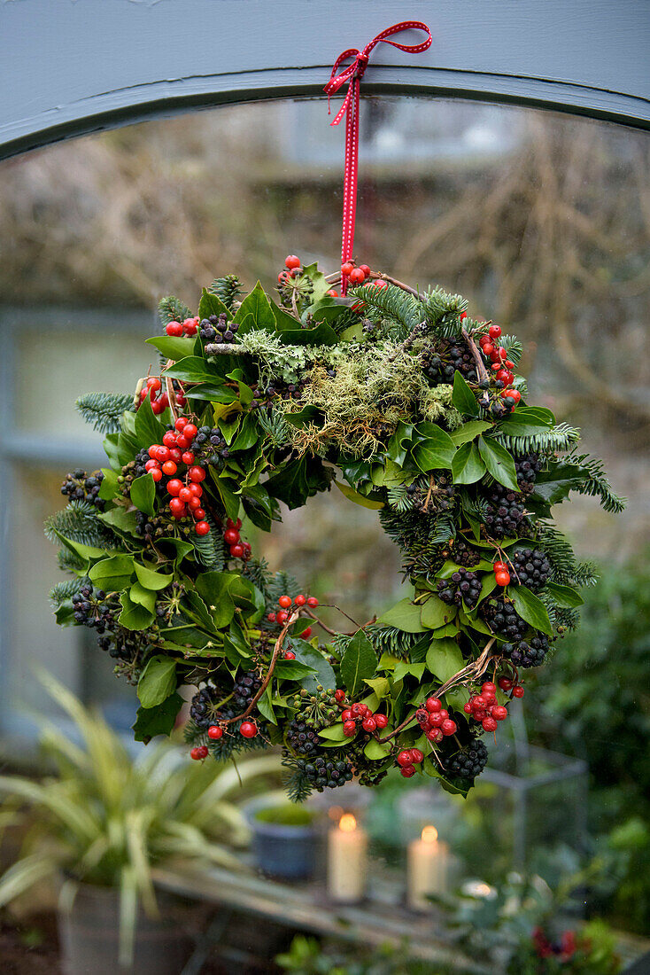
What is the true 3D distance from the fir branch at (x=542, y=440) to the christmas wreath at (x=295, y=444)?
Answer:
20.1 centimeters
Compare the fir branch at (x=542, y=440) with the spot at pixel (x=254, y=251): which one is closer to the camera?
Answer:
the fir branch at (x=542, y=440)
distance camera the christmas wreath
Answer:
84.3 centimeters
